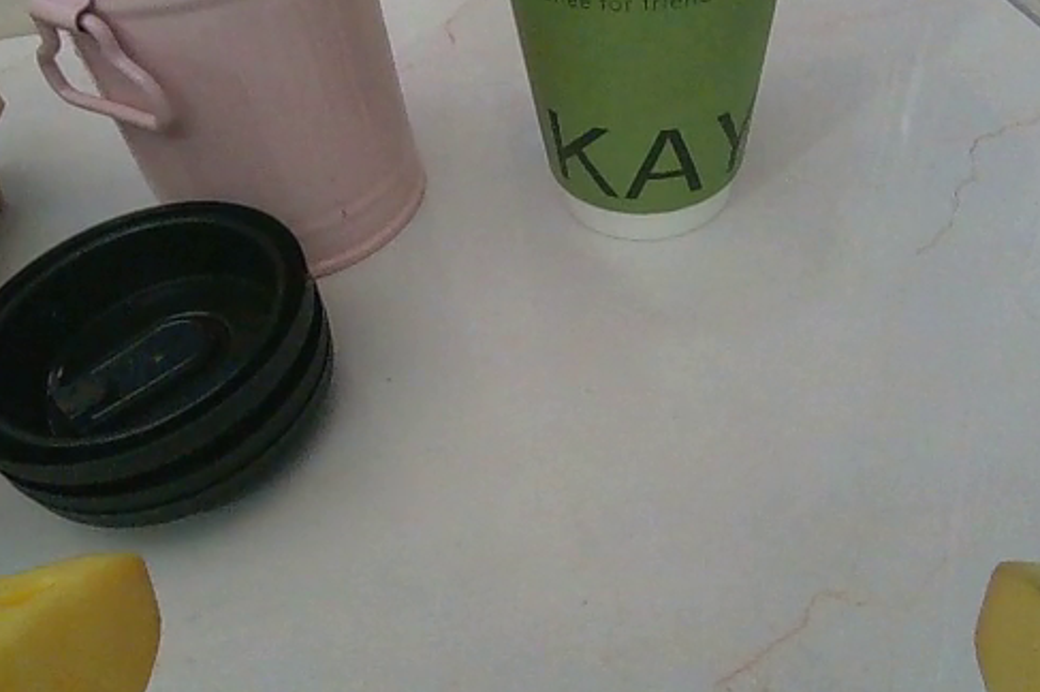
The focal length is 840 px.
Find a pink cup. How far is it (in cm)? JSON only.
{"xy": [231, 24], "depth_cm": 21.6}
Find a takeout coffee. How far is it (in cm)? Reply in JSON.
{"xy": [643, 24], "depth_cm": 21.4}
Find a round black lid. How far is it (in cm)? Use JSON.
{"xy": [139, 362], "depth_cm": 22.3}
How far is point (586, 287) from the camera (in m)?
0.265
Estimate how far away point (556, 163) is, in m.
0.273
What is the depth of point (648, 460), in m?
0.218
